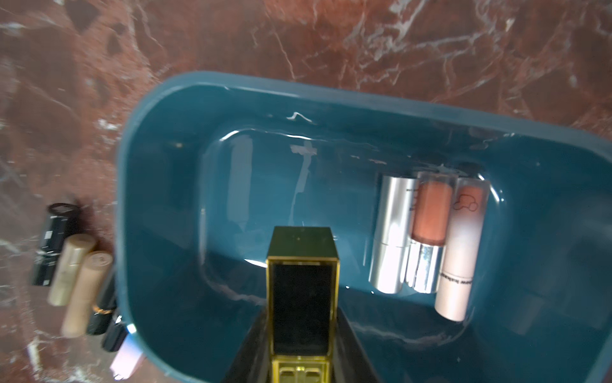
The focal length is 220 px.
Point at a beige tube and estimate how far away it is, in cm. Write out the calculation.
Location: (98, 259)
Edges: (68, 337), (101, 251)
Size in the image = sqrt((101 - 68)^2 + (337 - 251)^2) = 92 px
Actual size ≈ 8.6 cm
Distance from the camera = focal length * actual size / size in the image = 220 * 8.6 / 92 = 20.6 cm
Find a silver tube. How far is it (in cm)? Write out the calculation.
Location: (398, 190)
Edges: (384, 292), (400, 177)
Size in the image = sqrt((400 - 384)^2 + (292 - 177)^2) = 116 px
Actual size ≈ 7.4 cm
Distance from the camera = focal length * actual size / size in the image = 220 * 7.4 / 116 = 14.0 cm
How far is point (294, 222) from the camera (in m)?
0.17
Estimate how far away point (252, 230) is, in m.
0.17
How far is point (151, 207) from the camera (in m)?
0.13
